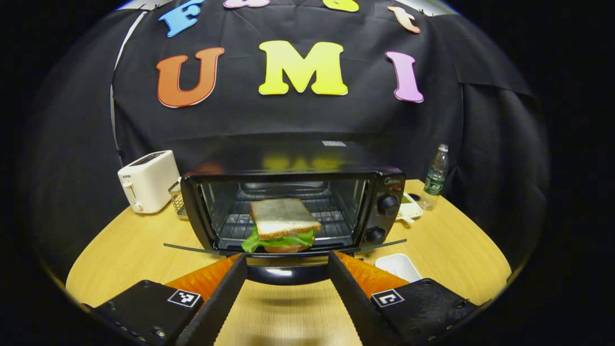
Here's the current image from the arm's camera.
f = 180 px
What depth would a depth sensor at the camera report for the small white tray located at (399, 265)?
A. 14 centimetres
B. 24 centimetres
B.
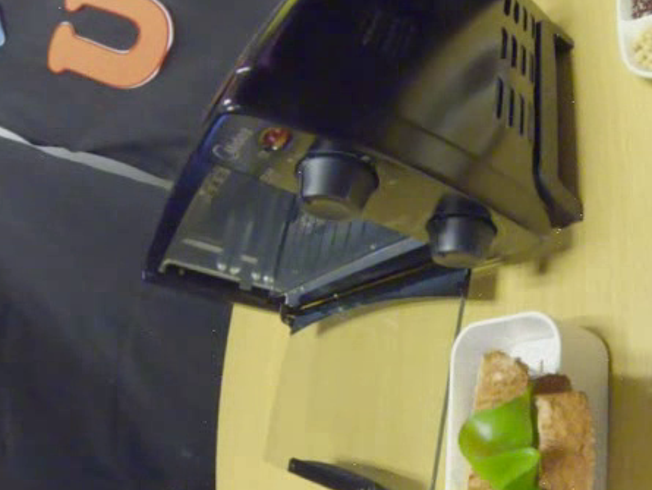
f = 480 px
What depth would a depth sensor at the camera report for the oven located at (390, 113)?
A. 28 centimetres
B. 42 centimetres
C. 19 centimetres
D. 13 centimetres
C.
